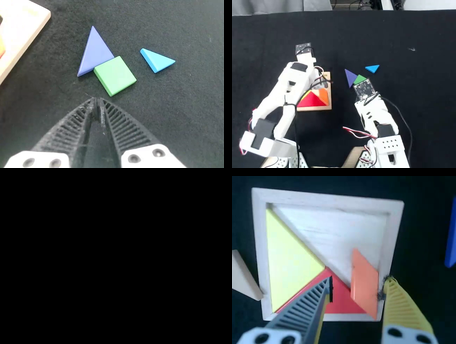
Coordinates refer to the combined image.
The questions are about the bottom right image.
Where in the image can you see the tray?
[330,200]

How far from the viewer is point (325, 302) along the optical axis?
10.9 cm

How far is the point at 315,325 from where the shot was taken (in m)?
0.089

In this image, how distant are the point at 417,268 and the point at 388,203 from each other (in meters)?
0.067

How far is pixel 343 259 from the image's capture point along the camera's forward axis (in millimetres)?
144

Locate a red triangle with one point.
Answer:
(344,302)

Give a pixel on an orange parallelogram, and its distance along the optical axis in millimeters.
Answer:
(365,281), 149 millimeters

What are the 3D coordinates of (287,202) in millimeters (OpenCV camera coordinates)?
(-41, -44, 125)

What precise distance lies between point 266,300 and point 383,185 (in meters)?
0.146

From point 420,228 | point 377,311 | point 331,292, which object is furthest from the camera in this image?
point 377,311

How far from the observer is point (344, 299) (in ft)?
0.502

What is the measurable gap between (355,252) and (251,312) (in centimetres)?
11.8

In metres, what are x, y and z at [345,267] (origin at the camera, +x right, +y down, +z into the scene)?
(0.005, 0.009, 0.146)

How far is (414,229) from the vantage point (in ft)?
0.458

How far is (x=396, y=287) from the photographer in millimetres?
114

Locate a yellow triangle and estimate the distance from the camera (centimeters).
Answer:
[288, 256], 13.8 centimeters

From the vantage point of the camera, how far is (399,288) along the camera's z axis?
0.366 feet

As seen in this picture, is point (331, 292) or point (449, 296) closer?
point (331, 292)

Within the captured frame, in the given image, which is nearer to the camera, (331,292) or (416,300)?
(331,292)

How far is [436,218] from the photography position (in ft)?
0.450

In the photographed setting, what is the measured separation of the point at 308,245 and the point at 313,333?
7.5 cm
